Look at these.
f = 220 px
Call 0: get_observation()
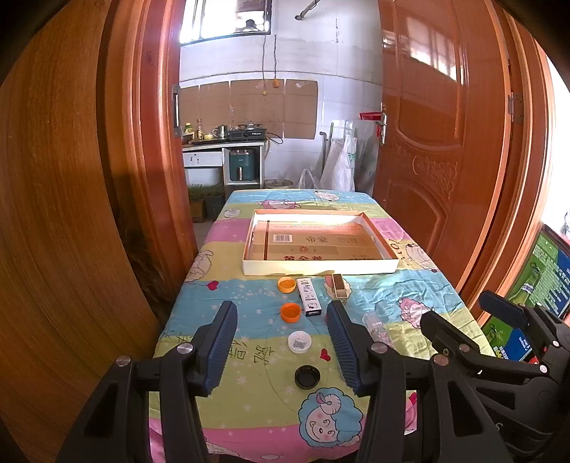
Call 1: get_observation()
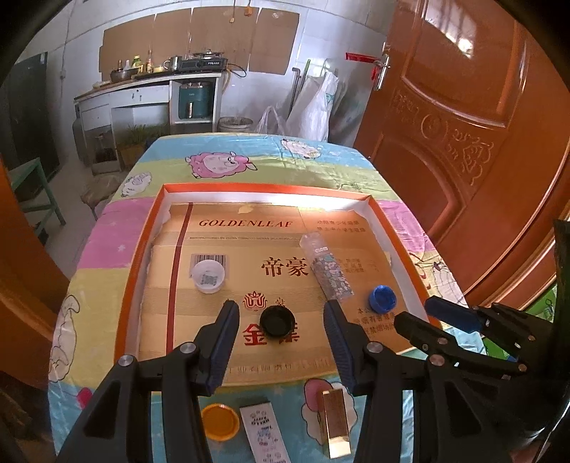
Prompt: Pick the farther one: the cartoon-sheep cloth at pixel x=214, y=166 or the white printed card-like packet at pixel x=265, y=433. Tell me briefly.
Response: The cartoon-sheep cloth is farther.

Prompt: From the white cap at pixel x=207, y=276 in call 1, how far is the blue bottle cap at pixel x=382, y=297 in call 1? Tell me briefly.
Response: Roughly 17.7 centimeters in a straight line.

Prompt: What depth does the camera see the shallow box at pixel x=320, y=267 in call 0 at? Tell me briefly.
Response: It's roughly 38.8 centimeters from the lens.

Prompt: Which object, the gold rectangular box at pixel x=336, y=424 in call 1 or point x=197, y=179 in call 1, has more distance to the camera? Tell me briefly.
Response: I think point x=197, y=179 in call 1.

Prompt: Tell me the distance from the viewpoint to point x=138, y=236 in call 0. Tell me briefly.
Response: Its depth is about 28.3 centimeters.

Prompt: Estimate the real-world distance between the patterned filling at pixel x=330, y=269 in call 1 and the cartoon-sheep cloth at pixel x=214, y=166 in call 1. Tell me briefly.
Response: Around 27.6 centimeters.

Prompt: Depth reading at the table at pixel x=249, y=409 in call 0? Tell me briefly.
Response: Approximately 19.5 centimeters.

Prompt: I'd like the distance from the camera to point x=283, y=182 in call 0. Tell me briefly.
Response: It's about 216.6 centimeters away.

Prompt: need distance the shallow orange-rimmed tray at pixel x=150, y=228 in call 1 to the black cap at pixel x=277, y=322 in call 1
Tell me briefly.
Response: ~16.6 centimeters

